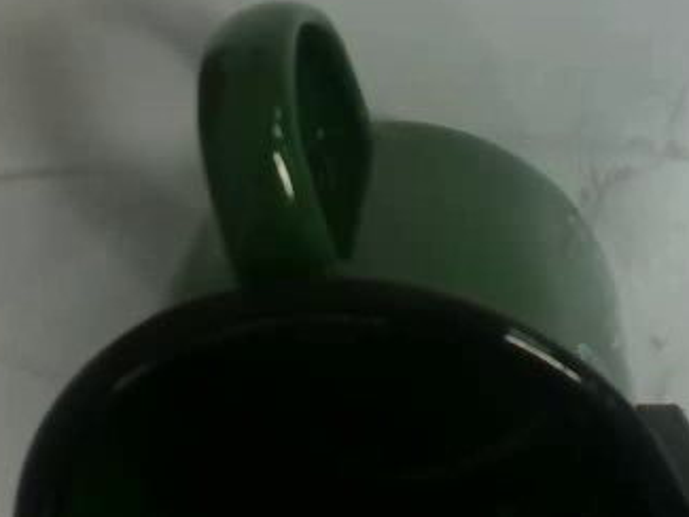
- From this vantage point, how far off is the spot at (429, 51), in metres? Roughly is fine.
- 0.23 m
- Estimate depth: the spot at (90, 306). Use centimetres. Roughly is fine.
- 25 cm
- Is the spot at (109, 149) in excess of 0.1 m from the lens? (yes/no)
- yes
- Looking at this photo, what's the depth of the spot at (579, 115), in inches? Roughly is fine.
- 9 in
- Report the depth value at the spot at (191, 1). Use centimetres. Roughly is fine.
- 23 cm
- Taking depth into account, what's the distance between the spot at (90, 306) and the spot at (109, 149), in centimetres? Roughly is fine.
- 3 cm
